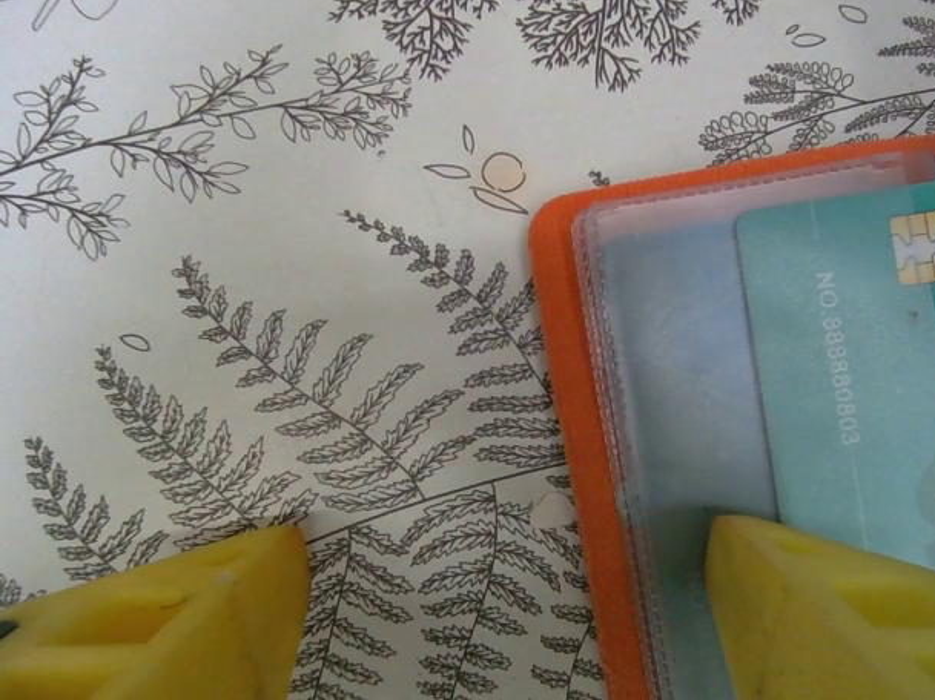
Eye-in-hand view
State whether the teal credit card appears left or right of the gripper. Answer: right
